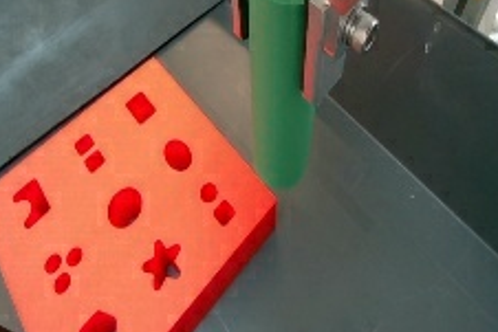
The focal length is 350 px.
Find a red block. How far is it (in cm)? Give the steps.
Pixel: (106, 271)
Edge pixels: (37, 150), (191, 329)
Apparent size = √((191 − 37)² + (329 − 150)²) = 236 px
True size ≈ 23.0 cm
Depth = focal length × true size ÷ apparent size = 350 × 23.0 ÷ 236 = 34.1 cm
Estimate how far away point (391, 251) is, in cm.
37.9
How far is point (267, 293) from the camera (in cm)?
35.9
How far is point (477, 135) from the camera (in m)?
0.350
